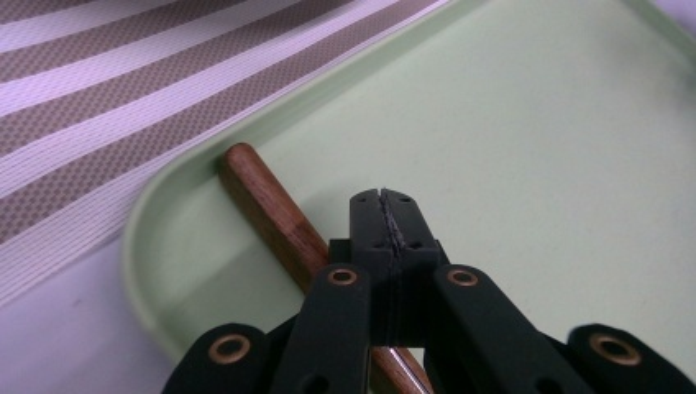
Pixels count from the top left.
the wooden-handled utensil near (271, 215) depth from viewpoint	11.1 centimetres
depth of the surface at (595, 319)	14.7 centimetres
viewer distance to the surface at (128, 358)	9.4 centimetres
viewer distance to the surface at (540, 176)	17.0 centimetres
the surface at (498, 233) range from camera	14.8 centimetres
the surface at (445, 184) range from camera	14.9 centimetres
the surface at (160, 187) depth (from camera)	10.2 centimetres
